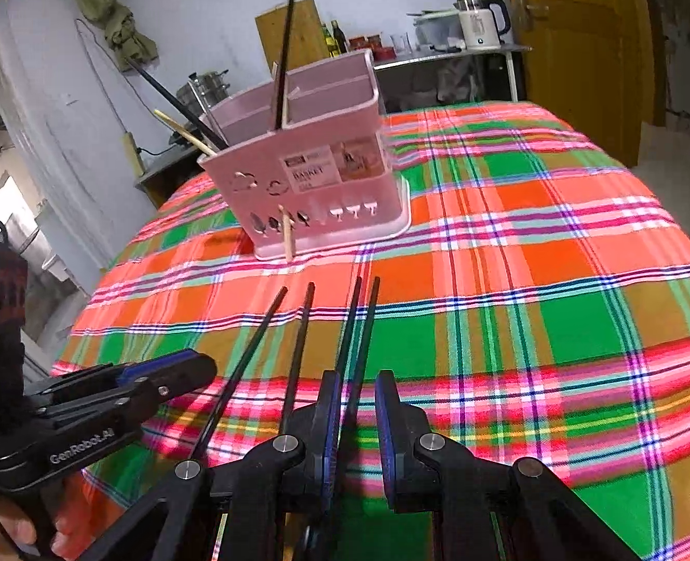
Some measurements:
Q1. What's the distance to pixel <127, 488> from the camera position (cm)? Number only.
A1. 15.5

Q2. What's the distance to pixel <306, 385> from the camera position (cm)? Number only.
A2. 17.9

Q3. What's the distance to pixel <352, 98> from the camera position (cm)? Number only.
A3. 21.7

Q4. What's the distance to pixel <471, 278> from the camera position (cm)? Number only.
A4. 19.4

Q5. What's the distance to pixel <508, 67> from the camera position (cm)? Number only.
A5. 96.9

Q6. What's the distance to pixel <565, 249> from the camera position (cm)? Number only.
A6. 17.9

